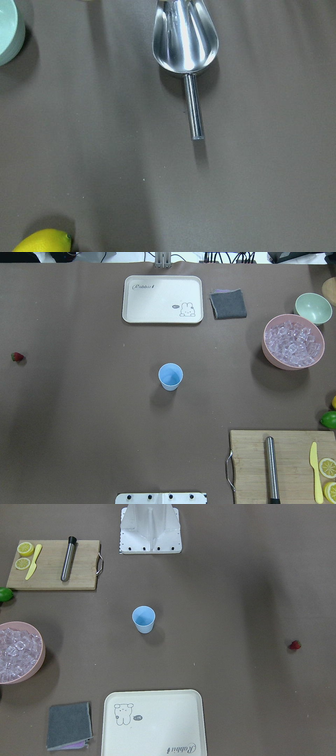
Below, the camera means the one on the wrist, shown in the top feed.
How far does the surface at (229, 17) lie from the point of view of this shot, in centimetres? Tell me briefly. About 39.2 cm from the camera.
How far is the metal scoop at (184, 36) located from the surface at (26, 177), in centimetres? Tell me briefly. Estimated: 32.9 cm.
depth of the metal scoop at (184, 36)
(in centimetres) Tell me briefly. 36.3 cm or so.
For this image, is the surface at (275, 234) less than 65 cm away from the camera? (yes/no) yes
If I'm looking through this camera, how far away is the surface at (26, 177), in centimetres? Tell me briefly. The surface at (26, 177) sits about 38.1 cm away.
